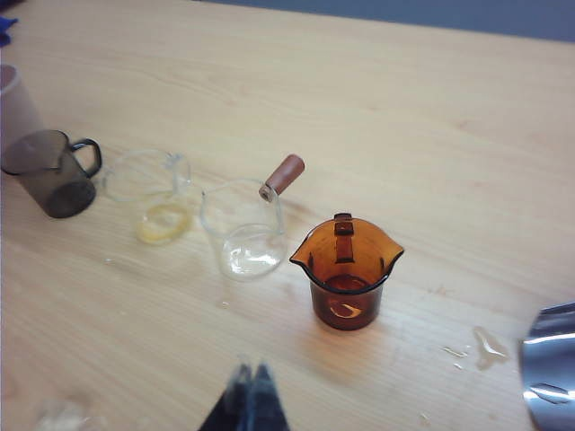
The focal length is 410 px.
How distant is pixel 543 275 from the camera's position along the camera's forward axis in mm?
303

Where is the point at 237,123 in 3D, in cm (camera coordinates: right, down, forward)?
(-6.1, -10.1, 45.6)

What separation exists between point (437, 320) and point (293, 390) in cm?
11.1

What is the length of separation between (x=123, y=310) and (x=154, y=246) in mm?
61

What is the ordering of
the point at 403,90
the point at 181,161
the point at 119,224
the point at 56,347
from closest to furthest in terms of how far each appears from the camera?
the point at 56,347 < the point at 119,224 < the point at 181,161 < the point at 403,90

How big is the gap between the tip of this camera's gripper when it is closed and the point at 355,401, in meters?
0.189

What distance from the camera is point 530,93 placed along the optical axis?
43.9 cm

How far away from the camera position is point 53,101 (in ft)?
1.710

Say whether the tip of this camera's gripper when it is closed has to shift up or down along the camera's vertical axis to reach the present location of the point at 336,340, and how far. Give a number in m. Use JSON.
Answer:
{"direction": "down", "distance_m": 0.051}

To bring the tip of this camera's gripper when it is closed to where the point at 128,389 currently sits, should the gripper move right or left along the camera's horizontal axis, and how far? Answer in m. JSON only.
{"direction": "left", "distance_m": 0.102}

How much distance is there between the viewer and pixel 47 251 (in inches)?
14.26

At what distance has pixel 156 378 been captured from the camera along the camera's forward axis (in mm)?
281

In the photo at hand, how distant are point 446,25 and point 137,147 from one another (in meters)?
0.423

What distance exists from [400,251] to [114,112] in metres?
0.395

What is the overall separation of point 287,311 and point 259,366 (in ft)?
0.146

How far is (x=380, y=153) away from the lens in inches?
15.86

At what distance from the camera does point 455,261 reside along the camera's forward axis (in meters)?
0.317

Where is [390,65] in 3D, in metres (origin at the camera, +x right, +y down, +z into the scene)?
(0.119, -0.180, 0.499)

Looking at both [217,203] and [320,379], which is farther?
[217,203]

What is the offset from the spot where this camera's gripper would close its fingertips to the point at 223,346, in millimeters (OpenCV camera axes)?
(-40, 57, 195)

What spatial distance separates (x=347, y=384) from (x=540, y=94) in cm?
37.1

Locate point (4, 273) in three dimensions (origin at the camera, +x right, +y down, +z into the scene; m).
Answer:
(-0.247, 0.051, 0.352)

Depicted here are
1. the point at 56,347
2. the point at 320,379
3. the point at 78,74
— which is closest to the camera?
the point at 320,379

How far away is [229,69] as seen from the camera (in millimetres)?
531

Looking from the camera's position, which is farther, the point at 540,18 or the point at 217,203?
the point at 540,18

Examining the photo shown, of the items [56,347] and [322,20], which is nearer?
[56,347]

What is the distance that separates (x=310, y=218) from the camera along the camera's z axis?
35.8cm
